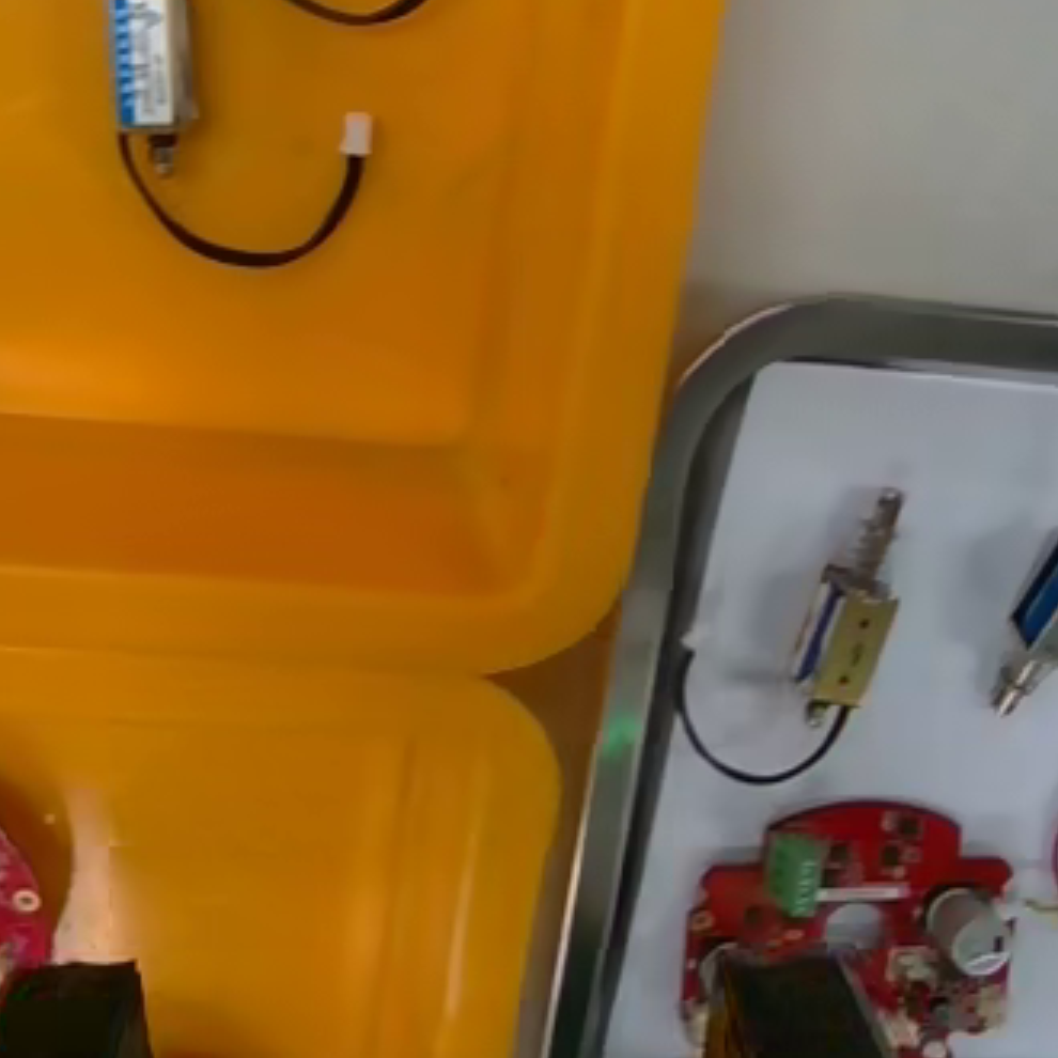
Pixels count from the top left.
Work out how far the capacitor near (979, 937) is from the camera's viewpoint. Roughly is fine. 12 in from the camera.
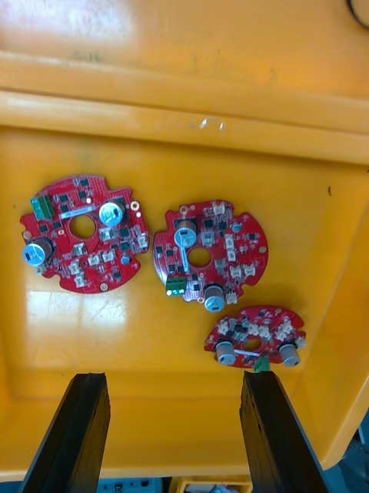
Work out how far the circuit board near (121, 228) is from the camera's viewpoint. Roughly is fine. 9 in from the camera.
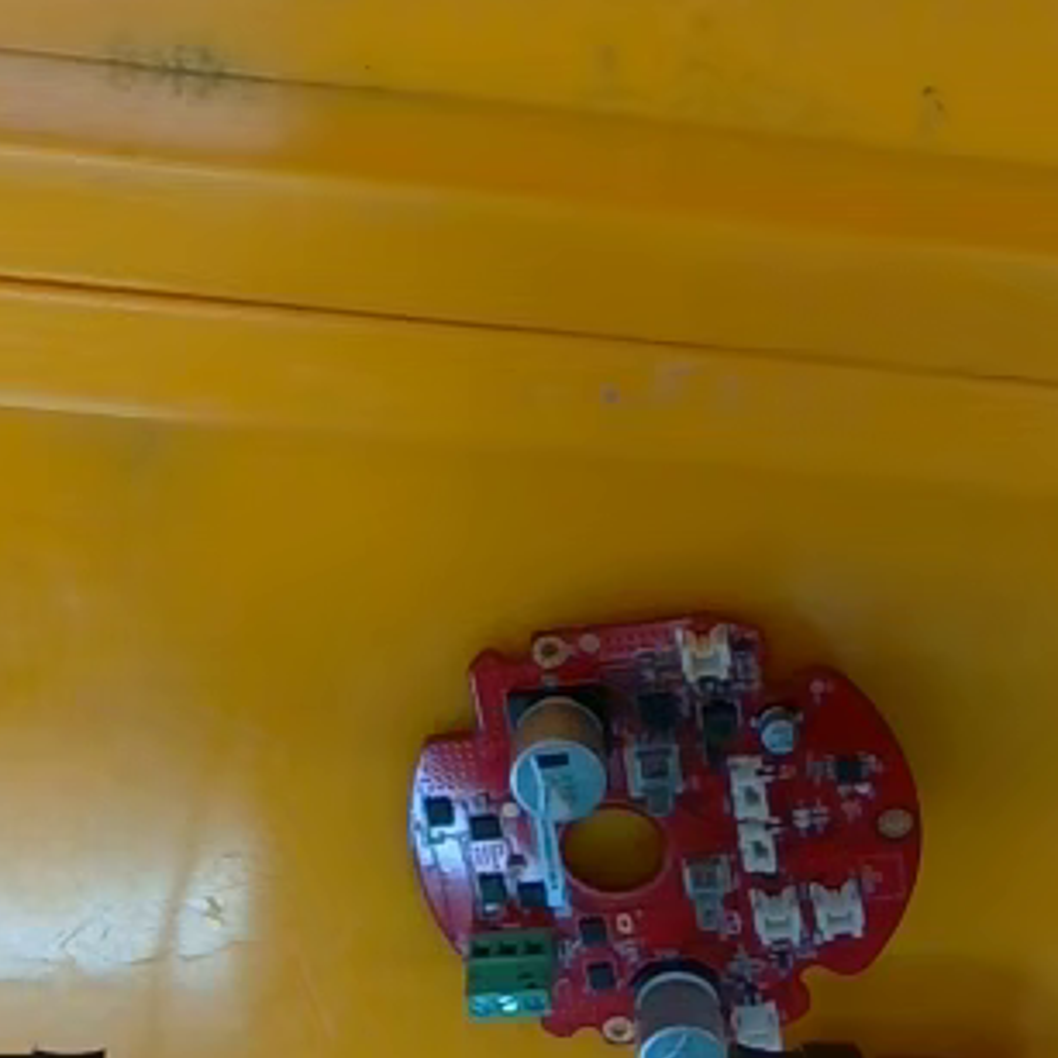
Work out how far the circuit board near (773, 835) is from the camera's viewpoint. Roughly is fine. 9 in from the camera.
